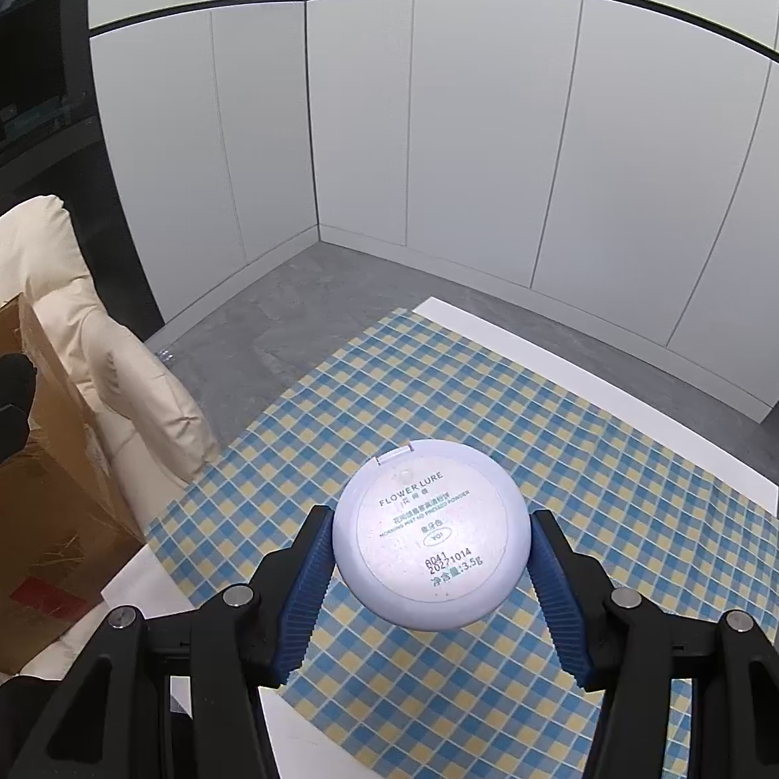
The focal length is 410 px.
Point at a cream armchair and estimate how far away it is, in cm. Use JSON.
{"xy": [155, 437], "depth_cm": 36.8}
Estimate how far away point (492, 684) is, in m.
0.26
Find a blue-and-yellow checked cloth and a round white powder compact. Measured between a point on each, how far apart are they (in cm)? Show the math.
Blue-and-yellow checked cloth: at (474, 720), depth: about 24.1 cm
Round white powder compact: at (430, 533), depth: about 10.6 cm
Offset in the image plane: about 20.1 cm
Depth offset = 24.1 - 10.6 = 13.5 cm
Straight-line distance = sqrt(offset in the image plane^2 + depth offset^2) = sqrt(20.1^2 + 13.5^2) = 24.2 cm
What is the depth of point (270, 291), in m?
1.33
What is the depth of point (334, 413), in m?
0.42
